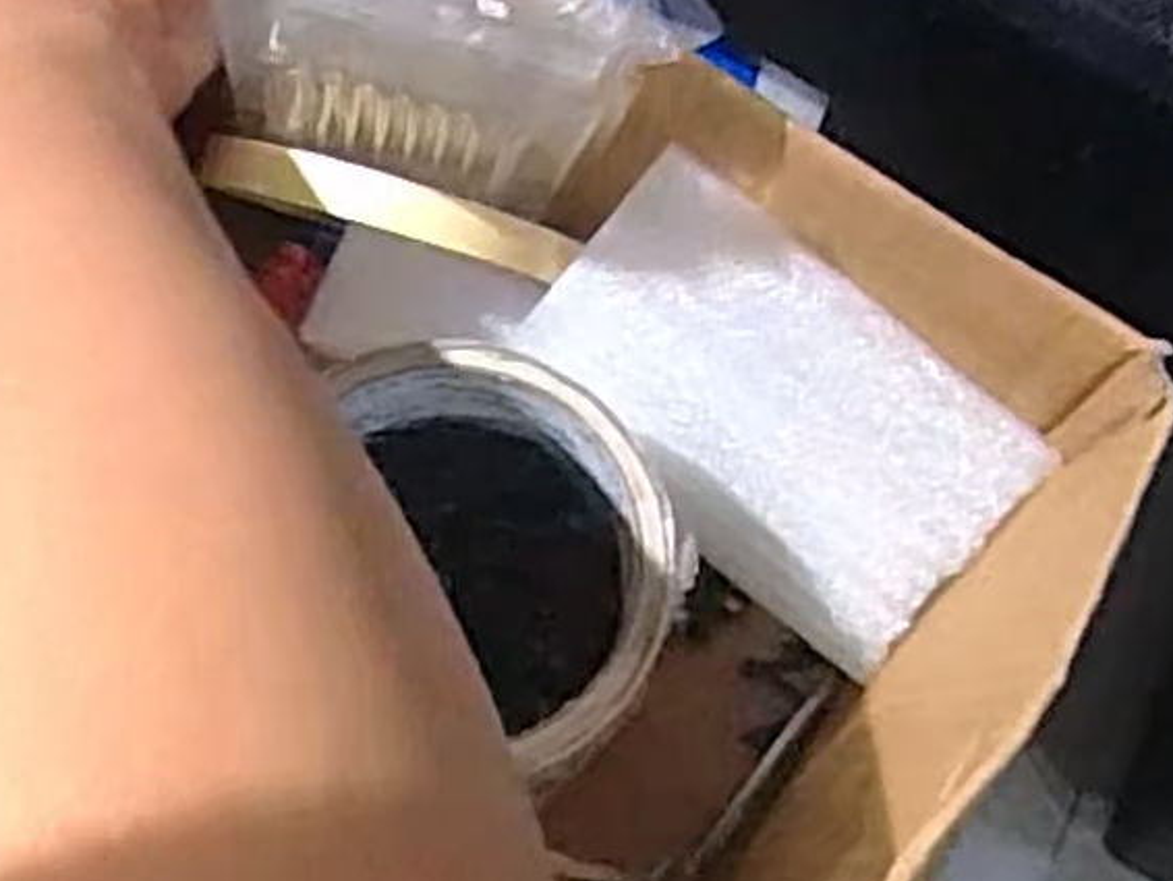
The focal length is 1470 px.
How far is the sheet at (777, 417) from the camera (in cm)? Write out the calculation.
Opposite edges: (582, 248), (960, 572)
Real span: about 11.4 cm
Apparent span = sqrt((960 - 582)^2 + (572 - 248)^2) = 498 px
Depth = focal length * real span / apparent span = 1470 * 11.4 / 498 = 33.7 cm
